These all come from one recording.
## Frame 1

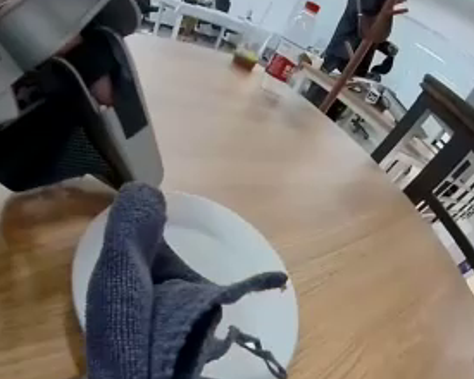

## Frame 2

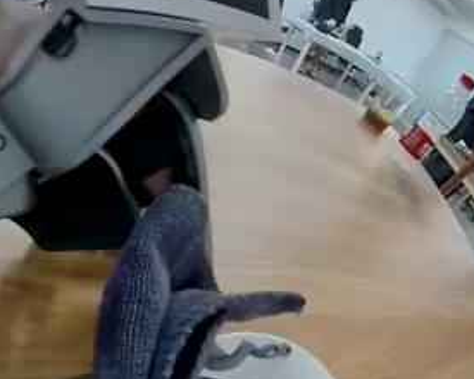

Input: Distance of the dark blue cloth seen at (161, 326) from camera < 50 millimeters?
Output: no
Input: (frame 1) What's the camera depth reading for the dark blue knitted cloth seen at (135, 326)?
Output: 70 millimeters
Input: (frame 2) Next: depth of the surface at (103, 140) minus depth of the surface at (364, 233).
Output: -223 millimeters
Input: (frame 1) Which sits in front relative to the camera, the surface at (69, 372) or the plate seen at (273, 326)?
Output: the surface at (69, 372)
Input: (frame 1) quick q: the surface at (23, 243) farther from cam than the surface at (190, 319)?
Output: yes
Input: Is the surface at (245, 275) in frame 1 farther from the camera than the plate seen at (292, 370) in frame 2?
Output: yes
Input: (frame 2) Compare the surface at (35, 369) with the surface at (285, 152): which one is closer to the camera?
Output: the surface at (35, 369)
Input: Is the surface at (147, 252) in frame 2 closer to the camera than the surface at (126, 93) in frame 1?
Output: yes
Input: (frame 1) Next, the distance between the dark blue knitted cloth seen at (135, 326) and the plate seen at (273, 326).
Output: 117 millimeters
